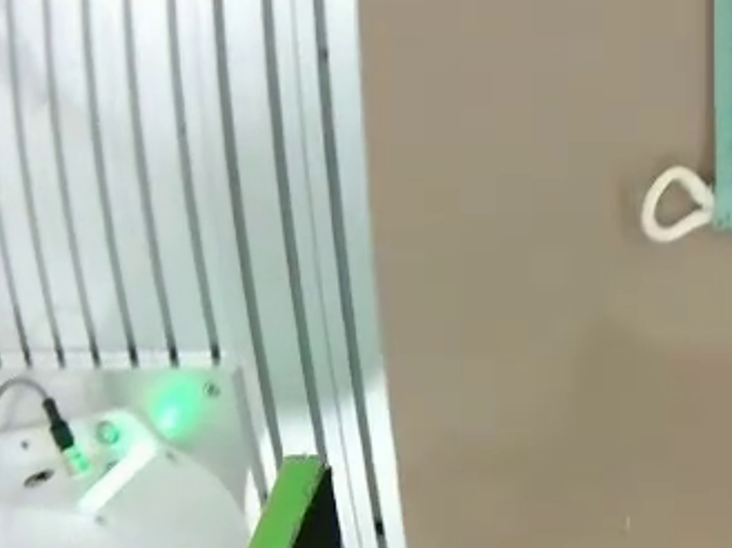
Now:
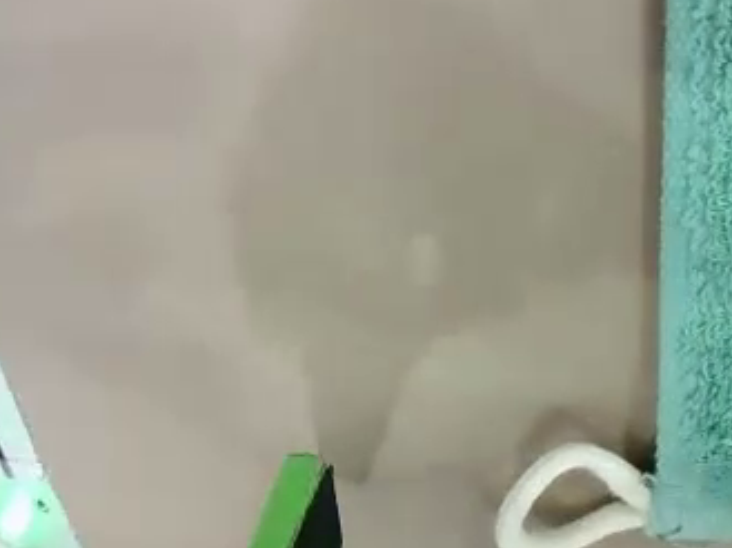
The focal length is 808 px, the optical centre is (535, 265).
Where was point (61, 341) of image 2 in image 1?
[412, 119]
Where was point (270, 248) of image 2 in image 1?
[544, 64]
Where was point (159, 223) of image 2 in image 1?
[488, 52]
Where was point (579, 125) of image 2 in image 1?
[680, 12]
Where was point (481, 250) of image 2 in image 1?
[639, 66]
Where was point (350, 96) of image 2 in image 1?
out of view
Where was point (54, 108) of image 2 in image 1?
out of view
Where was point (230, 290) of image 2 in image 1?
[520, 85]
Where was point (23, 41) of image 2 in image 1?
out of view
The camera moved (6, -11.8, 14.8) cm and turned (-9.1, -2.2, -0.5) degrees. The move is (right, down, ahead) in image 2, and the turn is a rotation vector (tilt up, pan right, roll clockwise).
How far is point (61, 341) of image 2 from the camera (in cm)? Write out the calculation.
Same point in image 1: (412, 119)
Lens distortion: too large to triangulate
Estimated depth: about 14.1 cm
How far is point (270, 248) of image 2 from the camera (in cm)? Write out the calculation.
Same point in image 1: (544, 64)
Lens distortion: too large to triangulate
Estimated depth: about 13.1 cm
